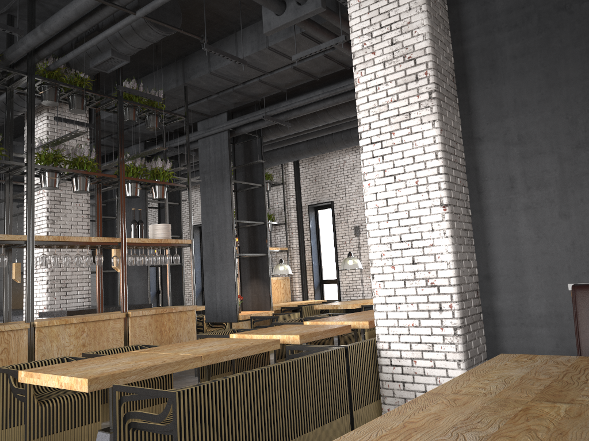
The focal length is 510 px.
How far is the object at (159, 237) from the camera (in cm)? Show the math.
Edges: (149, 236), (171, 237)
Real size ≈ 33.8 cm
Apparent size = sqrt((171 - 149)^2 + (237 - 236)^2) = 22 px
Depth = focal length * real size / apparent size = 510 * 33.8 / 22 = 783.5 cm
